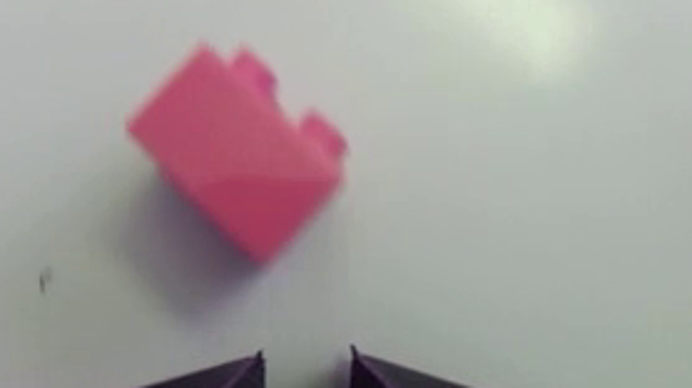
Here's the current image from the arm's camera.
How long is it, the red brick at pixel (235, 150), in centimetres? Roughly is fine.
~3 cm
What gripper opening do I need for the red brick at pixel (235, 150), in centimetres? Roughly is fine.
~2 cm
